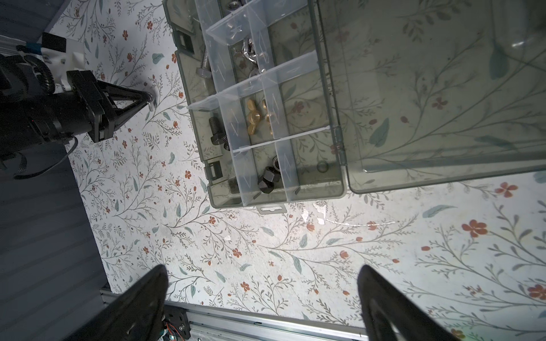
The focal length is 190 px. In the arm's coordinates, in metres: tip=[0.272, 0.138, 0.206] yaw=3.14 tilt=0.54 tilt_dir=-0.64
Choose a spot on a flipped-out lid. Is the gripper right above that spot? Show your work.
Flipped-out lid: at (436, 84)
Spot straight below the gripper: (322, 183)
Offset right in the image ≈ 0.112 m
Offset up in the image ≈ 0.112 m
Image right, in the arm's axes = (cos(yaw), sin(yaw)) = (cos(3.14), sin(3.14)) = (-1.000, 0.002)
Image up, in the arm's axes = (-sin(yaw), cos(yaw)) = (-0.002, -1.000)
Move = offset right × image right + offset up × image up = 0.112 × (-1.000, 0.002) + 0.112 × (-0.002, -1.000) = (-0.112, -0.112) m
New position = tip + move = (0.272, 0.138) + (-0.112, -0.112) = (0.160, 0.026) m
Distance to move = √((-0.112)² + (-0.112)²) = 0.158 m
Lined up (within 0.02 m)? 0.158 ≥ 0.02, so no
